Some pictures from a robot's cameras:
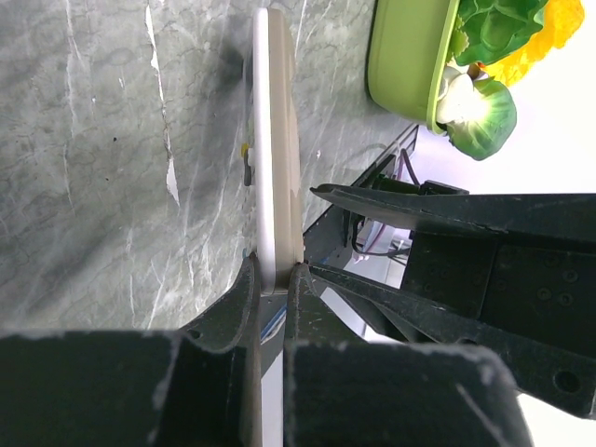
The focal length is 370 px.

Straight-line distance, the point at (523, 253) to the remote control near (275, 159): 11.9 cm.
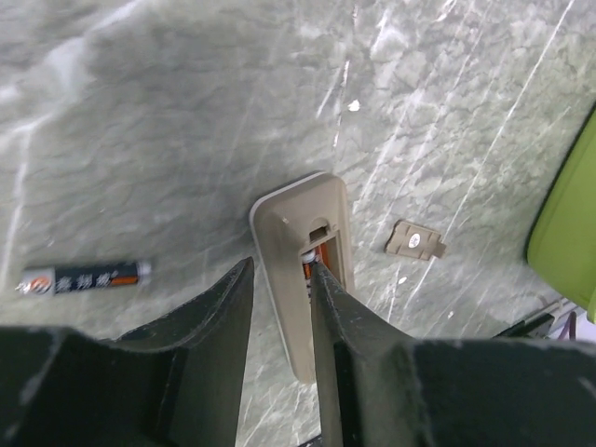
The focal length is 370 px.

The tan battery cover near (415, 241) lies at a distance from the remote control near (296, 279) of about 11.3 cm.
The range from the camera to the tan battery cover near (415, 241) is 25.5 cm.
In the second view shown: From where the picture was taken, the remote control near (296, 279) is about 18.1 cm away.
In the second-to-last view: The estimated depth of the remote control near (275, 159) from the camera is 14.9 cm.
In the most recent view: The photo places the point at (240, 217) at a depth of 17.0 cm.
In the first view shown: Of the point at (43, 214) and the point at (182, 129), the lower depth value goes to the point at (43, 214).
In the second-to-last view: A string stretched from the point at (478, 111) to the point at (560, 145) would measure 33.7 cm.
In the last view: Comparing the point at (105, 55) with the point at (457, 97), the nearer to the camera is the point at (105, 55).
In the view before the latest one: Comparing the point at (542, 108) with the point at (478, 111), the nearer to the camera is the point at (478, 111).
